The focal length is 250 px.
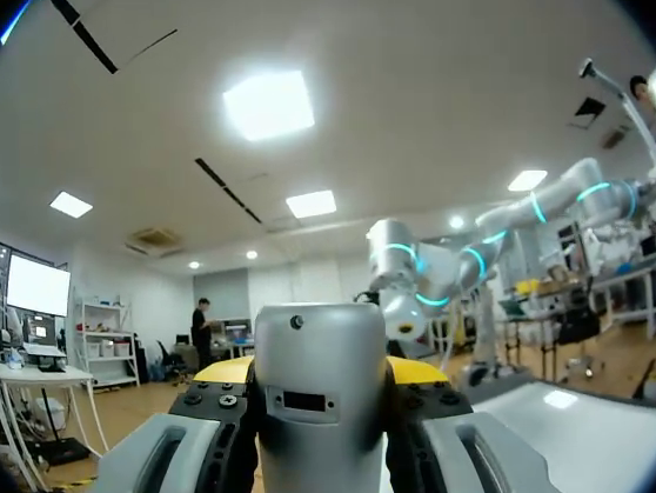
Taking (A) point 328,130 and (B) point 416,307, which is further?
(A) point 328,130

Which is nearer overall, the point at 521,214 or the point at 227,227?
the point at 521,214

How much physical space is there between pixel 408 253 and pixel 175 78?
1.868 meters

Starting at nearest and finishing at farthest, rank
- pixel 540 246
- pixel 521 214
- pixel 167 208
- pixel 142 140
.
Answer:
pixel 521 214, pixel 142 140, pixel 167 208, pixel 540 246

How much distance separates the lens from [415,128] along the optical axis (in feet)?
7.097

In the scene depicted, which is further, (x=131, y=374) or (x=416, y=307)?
(x=131, y=374)

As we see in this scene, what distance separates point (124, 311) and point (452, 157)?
6.031 m

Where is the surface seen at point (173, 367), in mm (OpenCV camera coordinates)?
(-3120, 2430, 3888)

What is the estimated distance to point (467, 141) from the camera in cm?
234.4

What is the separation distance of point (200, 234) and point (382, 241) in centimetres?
386.9

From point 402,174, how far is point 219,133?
2175 mm

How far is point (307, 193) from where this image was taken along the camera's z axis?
3.139 meters

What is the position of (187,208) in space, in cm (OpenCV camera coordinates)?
(-185.8, -50.8, 290.8)

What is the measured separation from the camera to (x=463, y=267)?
51.3cm

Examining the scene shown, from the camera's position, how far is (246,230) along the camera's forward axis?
3.844 metres

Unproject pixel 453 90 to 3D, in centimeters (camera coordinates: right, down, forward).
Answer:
(109.1, -137.1, 165.9)

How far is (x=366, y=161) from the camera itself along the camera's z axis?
263.7 cm

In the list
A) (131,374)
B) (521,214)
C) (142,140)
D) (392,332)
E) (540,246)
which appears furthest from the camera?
(540,246)

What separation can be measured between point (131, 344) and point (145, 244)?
1.939m

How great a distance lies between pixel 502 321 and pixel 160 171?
12.708 ft

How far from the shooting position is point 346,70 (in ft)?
4.895

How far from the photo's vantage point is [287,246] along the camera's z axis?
466.1cm

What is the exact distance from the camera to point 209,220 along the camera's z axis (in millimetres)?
3335
